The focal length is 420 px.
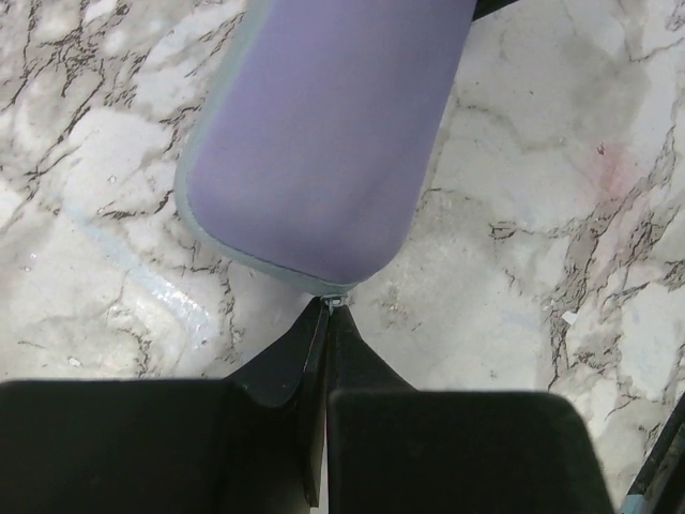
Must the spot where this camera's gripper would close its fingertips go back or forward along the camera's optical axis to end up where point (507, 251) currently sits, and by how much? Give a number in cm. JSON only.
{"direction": "forward", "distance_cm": 3.5}

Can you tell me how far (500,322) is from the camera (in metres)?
0.181

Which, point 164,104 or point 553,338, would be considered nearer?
point 164,104

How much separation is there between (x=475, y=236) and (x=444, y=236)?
0.048 ft

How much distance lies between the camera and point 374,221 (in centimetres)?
11.4

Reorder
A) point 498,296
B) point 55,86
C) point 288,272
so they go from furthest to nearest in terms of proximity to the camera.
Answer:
point 498,296 → point 55,86 → point 288,272

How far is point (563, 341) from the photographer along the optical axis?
7.38 inches

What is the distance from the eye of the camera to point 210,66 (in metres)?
0.160

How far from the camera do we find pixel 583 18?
20.2 cm

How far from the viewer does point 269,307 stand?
15.9cm

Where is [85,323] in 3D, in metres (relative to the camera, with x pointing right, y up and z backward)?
(-0.090, -0.021, -0.144)

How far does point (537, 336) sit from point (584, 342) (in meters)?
0.025

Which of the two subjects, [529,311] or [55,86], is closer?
[55,86]

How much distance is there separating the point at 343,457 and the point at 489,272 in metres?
0.163

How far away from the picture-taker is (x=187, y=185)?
100mm

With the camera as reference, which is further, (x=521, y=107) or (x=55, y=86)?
(x=521, y=107)

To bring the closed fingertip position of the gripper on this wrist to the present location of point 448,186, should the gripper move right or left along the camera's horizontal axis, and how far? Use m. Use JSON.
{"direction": "right", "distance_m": 0.051}

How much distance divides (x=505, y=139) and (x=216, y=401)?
0.186 metres

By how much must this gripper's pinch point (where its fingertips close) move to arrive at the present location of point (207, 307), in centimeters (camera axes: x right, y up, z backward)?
(-4.4, 0.2, -0.5)

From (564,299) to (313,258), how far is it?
0.136 metres

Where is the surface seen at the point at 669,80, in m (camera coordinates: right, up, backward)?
(0.166, 0.093, -0.212)

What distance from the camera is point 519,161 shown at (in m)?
0.188

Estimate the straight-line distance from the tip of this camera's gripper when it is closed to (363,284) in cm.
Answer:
2.5

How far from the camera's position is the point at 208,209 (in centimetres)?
9.9

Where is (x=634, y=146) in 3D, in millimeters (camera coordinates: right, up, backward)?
(142, 57, -204)

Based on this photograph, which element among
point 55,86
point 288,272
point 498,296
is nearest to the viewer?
point 288,272

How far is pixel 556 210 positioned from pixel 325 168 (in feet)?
0.428
